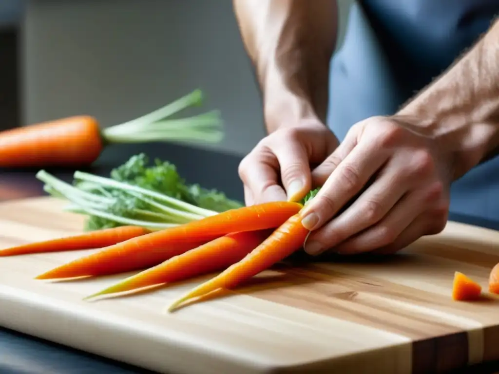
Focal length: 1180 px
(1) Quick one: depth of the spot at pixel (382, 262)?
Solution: The spot at pixel (382, 262) appears at a camera distance of 75.9 centimeters.
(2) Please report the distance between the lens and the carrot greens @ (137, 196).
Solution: Relative to the camera, the carrot greens @ (137, 196) sits at a depth of 82.2 centimeters.
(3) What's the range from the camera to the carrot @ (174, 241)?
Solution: The estimated depth of the carrot @ (174, 241) from the camera is 73.9 centimeters.
